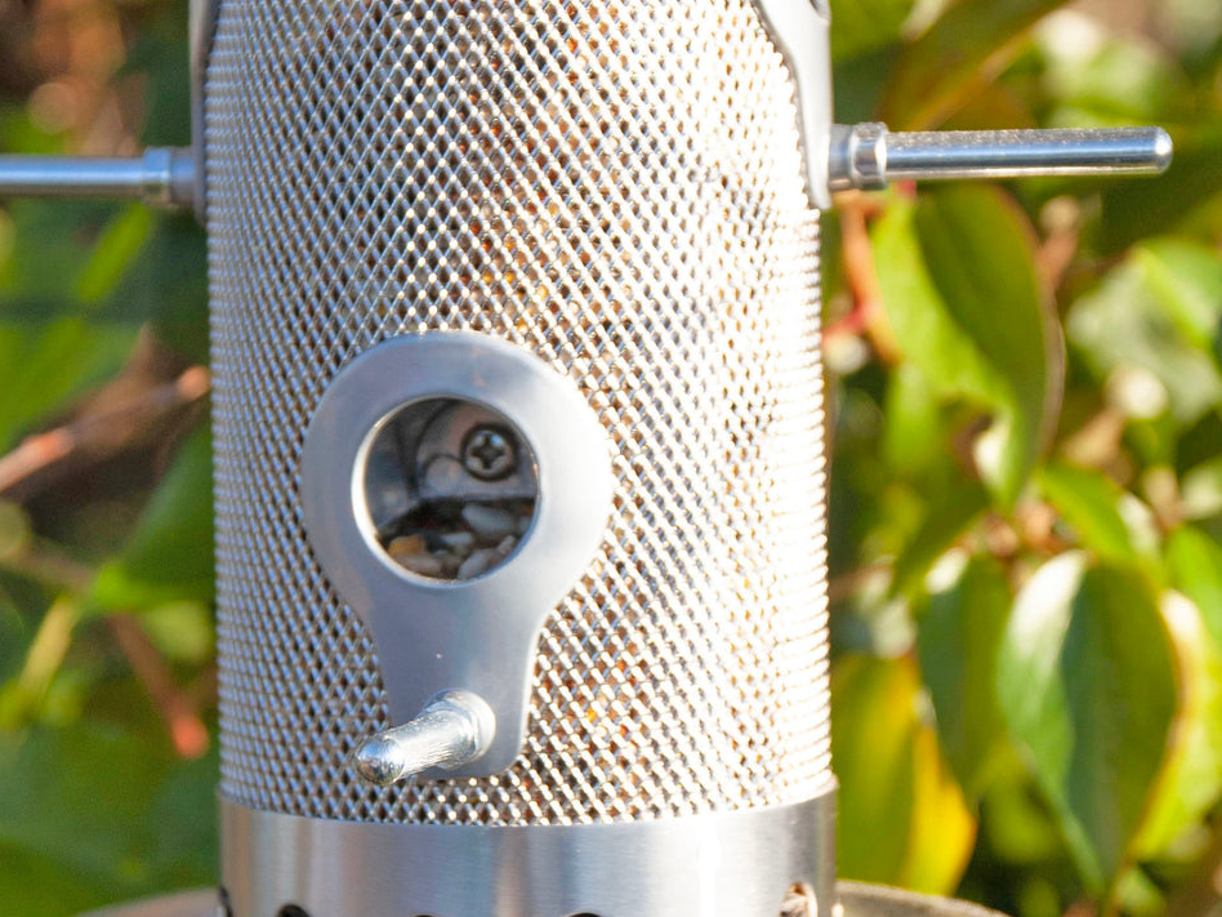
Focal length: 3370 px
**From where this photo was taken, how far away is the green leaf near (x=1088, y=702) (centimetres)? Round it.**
Measured from the camera, the green leaf near (x=1088, y=702) is 47 centimetres away.

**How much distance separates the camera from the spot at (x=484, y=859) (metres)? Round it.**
From the lens, the spot at (x=484, y=859) is about 0.40 metres away.

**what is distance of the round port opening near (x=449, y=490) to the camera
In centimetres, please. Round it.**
The round port opening near (x=449, y=490) appears at a camera distance of 42 centimetres.

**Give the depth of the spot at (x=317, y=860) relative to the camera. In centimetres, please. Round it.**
The distance from the camera to the spot at (x=317, y=860) is 42 centimetres.

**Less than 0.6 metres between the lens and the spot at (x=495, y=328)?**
yes

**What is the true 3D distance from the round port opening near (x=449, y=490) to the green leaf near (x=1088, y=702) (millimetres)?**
The 3D distance between the round port opening near (x=449, y=490) and the green leaf near (x=1088, y=702) comes to 106 millimetres.

